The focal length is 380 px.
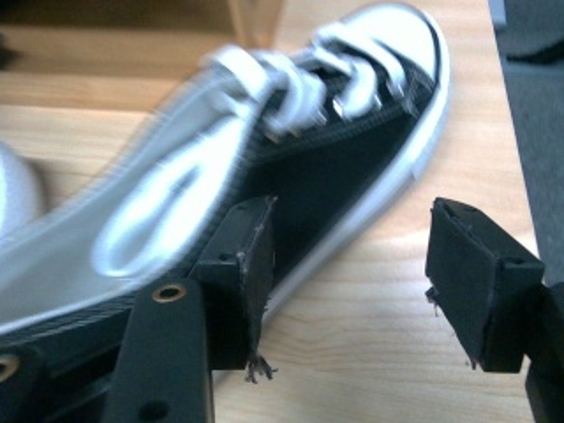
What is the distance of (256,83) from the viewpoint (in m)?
0.135

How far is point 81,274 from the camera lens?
14.0cm

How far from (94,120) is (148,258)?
0.152m

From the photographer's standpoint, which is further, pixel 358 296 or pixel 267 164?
pixel 358 296

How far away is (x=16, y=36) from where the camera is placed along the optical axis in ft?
0.990

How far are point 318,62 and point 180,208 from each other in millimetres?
86

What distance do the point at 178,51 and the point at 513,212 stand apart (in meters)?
0.235

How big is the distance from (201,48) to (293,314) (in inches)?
7.84

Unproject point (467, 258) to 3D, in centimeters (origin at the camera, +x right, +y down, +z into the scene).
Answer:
(3.9, 1.0, 7.8)

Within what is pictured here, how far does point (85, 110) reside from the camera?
0.828 ft

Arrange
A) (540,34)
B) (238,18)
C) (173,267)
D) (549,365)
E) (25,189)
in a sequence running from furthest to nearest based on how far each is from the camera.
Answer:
(540,34) > (238,18) > (25,189) > (173,267) > (549,365)

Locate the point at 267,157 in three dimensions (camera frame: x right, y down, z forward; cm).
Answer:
(-0.5, -2.0, 14.3)

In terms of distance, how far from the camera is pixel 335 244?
16.1 centimetres

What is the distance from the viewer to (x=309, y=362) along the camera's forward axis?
154 mm

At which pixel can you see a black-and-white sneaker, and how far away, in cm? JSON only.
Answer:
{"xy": [293, 166], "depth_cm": 14.7}

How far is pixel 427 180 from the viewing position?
0.196 meters

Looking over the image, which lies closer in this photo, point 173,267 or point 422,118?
point 173,267

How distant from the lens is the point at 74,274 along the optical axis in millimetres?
139
